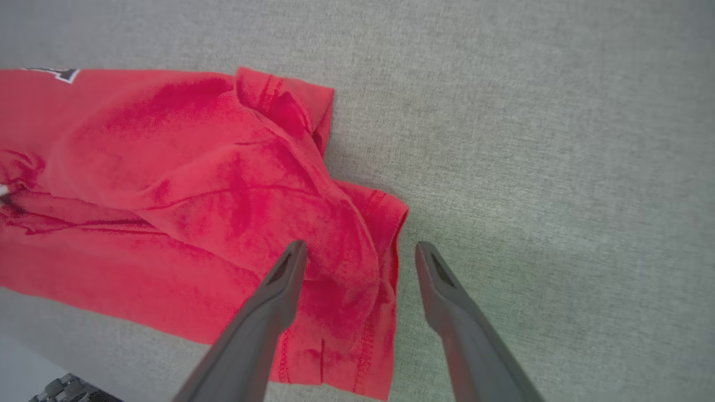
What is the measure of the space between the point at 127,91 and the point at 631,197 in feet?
0.872

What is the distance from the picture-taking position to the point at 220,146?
13.7 cm

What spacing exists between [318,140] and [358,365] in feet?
0.379

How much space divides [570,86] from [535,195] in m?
0.060

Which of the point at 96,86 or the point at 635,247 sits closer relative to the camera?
the point at 635,247

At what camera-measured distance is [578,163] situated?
13.3 centimetres

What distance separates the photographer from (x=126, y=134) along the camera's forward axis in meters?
0.145

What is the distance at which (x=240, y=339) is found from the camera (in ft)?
0.217

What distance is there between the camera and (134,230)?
0.156m

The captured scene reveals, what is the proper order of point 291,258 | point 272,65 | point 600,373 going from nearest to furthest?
point 291,258, point 600,373, point 272,65

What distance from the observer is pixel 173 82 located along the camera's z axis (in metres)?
0.145

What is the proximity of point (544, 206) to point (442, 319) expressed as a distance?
0.306ft

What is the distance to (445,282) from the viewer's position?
89 millimetres

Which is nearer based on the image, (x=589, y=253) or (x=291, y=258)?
(x=291, y=258)

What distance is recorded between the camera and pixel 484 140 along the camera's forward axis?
14.0cm

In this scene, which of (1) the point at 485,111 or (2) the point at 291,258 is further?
(1) the point at 485,111

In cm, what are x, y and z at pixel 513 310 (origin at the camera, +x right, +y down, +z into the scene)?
(7.6, 4.3, 13.4)

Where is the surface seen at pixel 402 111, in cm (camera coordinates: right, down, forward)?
(2.4, -5.9, 14.7)

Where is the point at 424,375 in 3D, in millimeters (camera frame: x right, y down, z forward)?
(35, 79, 140)

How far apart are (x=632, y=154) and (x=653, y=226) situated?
0.036 m

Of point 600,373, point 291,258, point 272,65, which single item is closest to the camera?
point 291,258

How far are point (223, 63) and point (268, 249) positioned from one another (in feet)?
0.407

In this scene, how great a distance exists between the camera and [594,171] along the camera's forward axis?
5.18 inches
